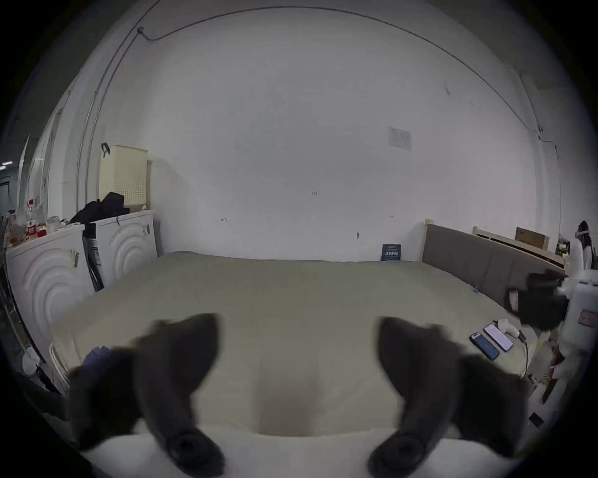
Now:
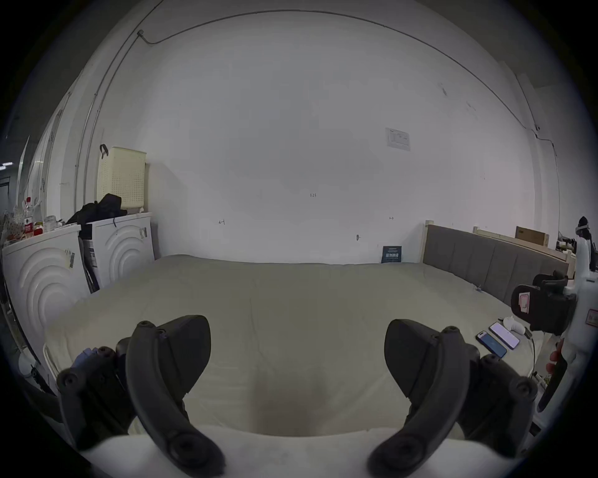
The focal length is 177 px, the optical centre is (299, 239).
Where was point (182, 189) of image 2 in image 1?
[185, 187]
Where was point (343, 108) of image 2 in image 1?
[345, 106]
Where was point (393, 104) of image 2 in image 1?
[395, 103]
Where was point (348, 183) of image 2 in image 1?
[349, 181]
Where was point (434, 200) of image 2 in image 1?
[434, 199]
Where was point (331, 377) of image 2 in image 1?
[329, 371]
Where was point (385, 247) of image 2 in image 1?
[385, 245]
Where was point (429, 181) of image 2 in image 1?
[429, 180]
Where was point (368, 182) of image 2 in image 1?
[369, 181]
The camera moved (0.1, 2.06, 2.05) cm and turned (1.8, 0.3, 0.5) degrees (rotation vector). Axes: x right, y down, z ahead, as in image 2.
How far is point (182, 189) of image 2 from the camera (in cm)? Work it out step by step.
In image 1: (185, 187)
Lens distortion: too large to triangulate
Estimated depth ≈ 111.9 cm
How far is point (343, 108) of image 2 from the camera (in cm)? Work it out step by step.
In image 1: (345, 106)
Lens distortion: too large to triangulate
Estimated depth ≈ 104.9 cm
